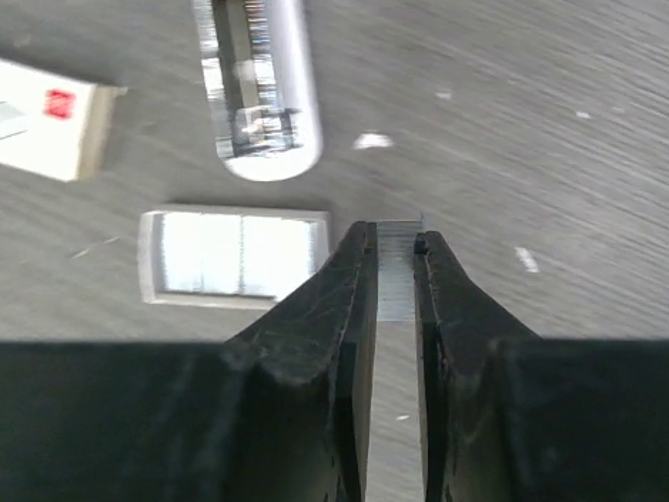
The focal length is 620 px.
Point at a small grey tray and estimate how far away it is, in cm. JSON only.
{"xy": [234, 257], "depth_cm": 19.6}
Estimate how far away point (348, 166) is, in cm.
20.0
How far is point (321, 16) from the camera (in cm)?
19.4
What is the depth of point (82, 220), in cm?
20.4
